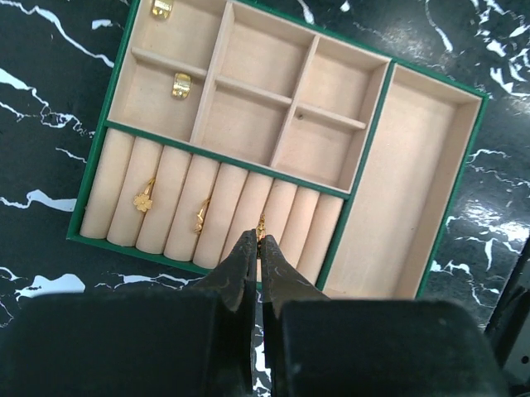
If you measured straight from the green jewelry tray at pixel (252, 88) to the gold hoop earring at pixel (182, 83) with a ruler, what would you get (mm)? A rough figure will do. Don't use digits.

Forty-two millimetres.

